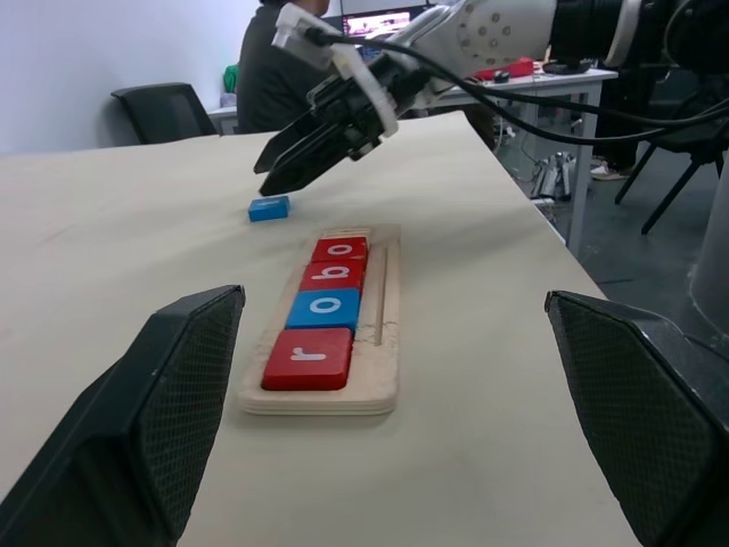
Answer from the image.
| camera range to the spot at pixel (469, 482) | 12.7 cm |
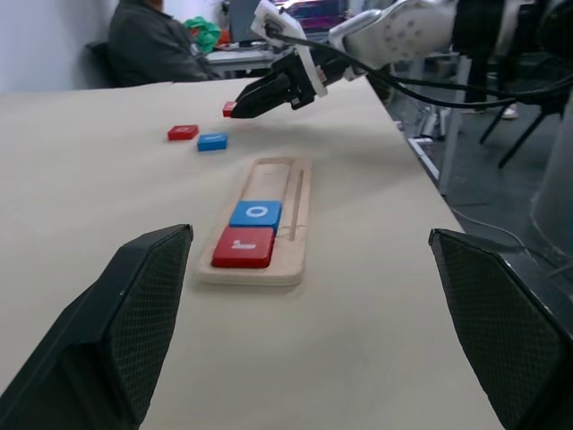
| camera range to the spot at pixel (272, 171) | 30.5 cm |
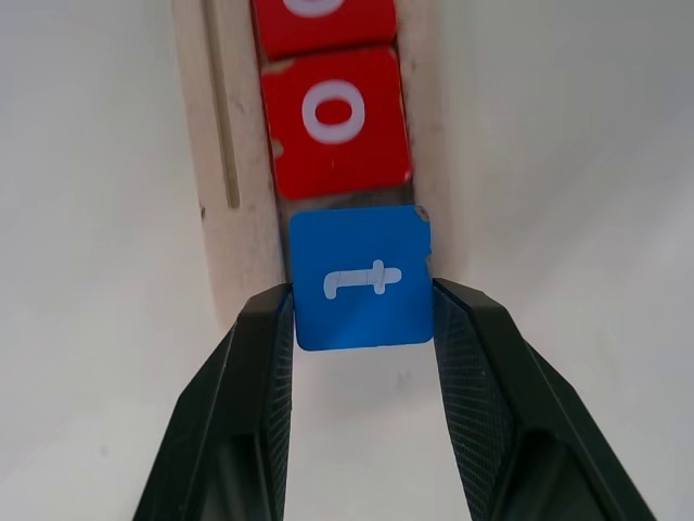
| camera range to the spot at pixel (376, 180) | 10.7 cm |
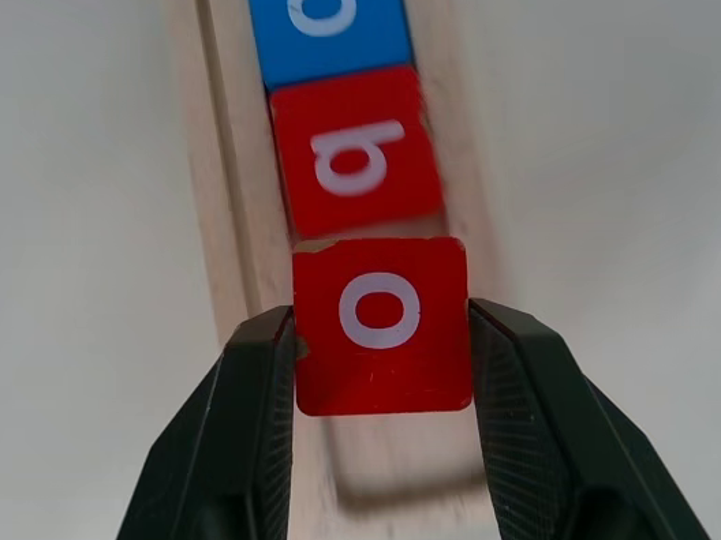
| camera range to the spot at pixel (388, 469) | 12.4 cm |
